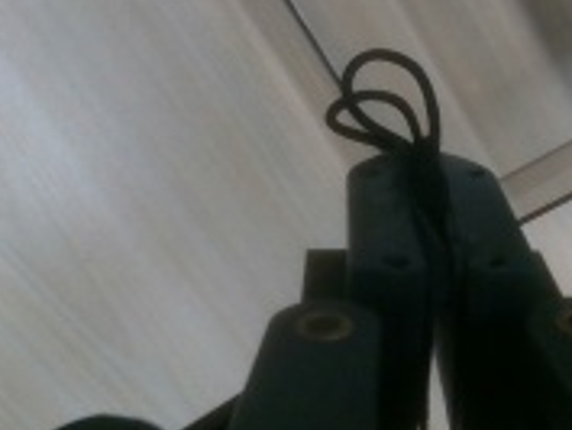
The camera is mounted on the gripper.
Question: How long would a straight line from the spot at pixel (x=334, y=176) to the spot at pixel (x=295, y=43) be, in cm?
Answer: about 4.3 centimeters

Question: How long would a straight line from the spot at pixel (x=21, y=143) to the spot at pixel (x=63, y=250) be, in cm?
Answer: about 3.7 centimeters

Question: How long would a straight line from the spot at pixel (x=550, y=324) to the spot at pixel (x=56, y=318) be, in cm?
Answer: about 20.2 centimeters

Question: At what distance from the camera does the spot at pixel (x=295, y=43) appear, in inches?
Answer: about 8.2 inches

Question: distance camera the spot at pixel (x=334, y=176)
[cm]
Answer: about 22.1 centimeters

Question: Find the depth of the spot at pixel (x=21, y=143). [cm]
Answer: about 22.5 centimeters

